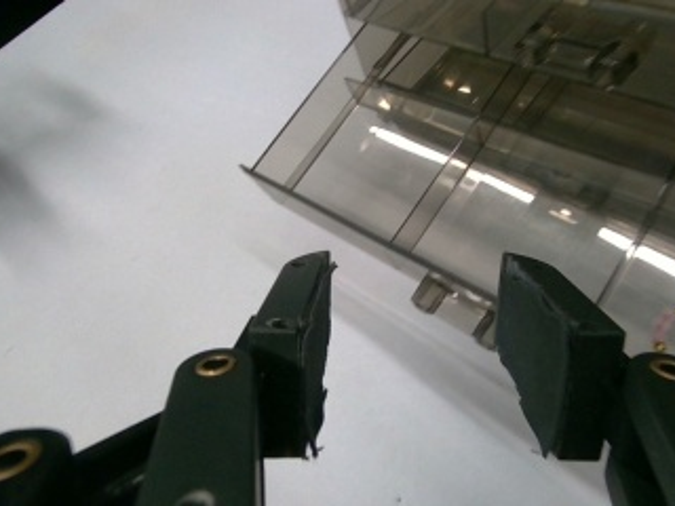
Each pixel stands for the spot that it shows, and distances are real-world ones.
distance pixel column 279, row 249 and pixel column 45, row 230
19.2 centimeters
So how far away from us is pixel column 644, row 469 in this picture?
6.2 centimeters
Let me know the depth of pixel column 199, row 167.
30.9 centimeters
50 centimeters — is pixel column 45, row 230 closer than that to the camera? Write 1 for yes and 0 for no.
1
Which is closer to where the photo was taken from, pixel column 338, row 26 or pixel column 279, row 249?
Pixel column 279, row 249
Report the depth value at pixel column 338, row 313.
21.9 centimeters
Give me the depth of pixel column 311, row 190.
26.3 centimeters
